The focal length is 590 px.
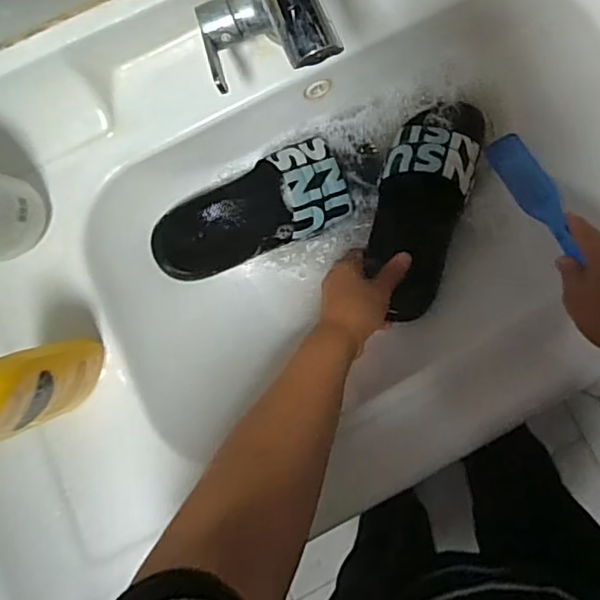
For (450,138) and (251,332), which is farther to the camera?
(251,332)

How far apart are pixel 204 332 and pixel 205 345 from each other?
1.3cm

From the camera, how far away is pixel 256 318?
0.648 metres

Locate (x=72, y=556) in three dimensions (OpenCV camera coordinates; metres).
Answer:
(-0.177, 0.197, 0.590)

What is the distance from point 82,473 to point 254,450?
22.7 centimetres

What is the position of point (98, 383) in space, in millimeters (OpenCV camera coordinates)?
(-170, 62, 591)

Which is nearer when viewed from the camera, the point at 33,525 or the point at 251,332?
the point at 33,525

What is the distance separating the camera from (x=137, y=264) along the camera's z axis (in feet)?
2.025

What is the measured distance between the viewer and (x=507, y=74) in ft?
1.870

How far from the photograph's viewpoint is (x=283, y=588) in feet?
1.405

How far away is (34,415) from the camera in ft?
1.663

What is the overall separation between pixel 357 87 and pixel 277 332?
11.02 inches

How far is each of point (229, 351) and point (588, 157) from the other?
414 mm

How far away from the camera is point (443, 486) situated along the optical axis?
4.311 ft

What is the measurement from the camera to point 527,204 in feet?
1.720

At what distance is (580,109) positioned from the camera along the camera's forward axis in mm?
536

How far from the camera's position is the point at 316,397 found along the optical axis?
0.480 meters

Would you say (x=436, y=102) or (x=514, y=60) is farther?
(x=436, y=102)

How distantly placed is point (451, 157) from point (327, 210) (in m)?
0.141

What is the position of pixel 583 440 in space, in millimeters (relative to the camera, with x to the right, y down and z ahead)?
(598, 280, 1242)

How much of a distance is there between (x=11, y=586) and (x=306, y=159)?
421 mm
